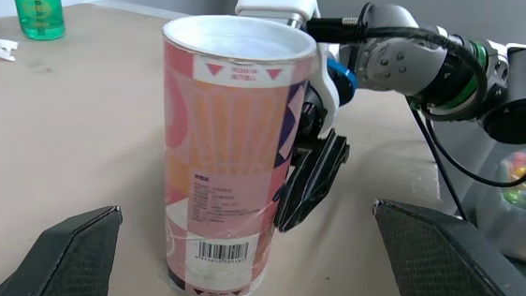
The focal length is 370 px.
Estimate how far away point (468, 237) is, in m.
0.071
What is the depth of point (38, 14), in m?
0.561
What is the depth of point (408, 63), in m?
0.283
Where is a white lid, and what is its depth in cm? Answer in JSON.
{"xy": [233, 37], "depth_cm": 15.3}
